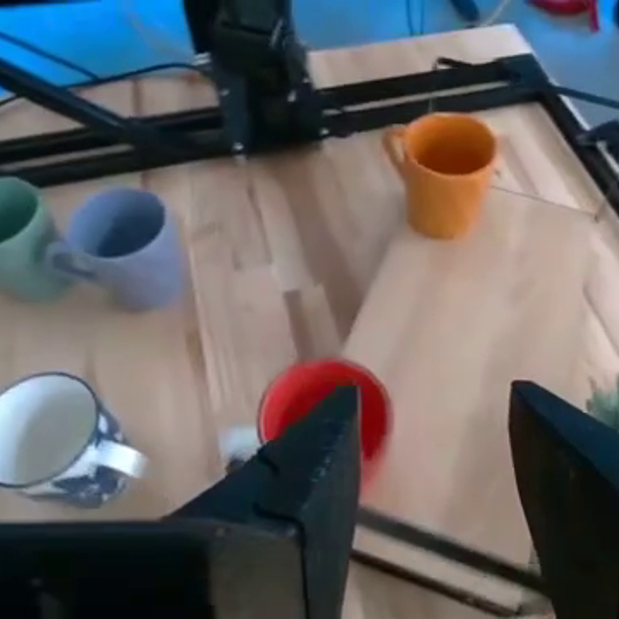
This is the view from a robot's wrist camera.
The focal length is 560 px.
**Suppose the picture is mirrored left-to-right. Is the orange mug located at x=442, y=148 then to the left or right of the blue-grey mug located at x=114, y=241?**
left

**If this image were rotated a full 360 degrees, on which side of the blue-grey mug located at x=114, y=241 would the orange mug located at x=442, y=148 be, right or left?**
right

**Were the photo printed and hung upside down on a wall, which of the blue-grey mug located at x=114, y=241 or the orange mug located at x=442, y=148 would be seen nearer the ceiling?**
the blue-grey mug

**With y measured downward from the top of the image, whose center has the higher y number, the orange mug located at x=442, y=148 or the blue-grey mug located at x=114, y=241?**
the blue-grey mug

